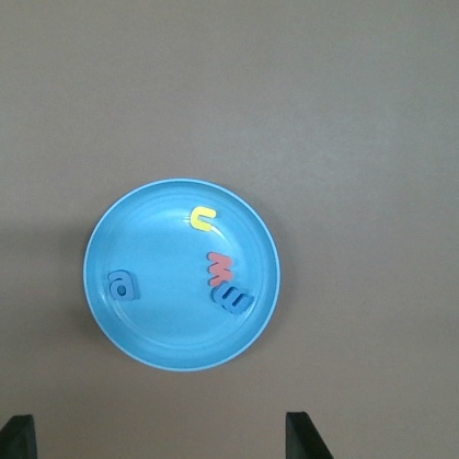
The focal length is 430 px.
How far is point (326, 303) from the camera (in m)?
0.44
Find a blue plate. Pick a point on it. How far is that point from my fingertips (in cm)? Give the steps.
Where the fingertips would meet: at (161, 419), depth ≈ 16.4 cm
Blue plate: at (181, 271), depth ≈ 44.2 cm
Ahead = object depth - fingertip depth = 44.2 - 16.4 = 27.8 cm
Right of the fingertips ≈ 0.2 cm
Down from the fingertips ≈ -5.3 cm
Distance = √(ahead² + right² + down²) = √(27.8² + 0.2² + (-5.3)²) = 28.3 cm
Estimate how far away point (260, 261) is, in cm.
42.9
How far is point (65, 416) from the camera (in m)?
0.48
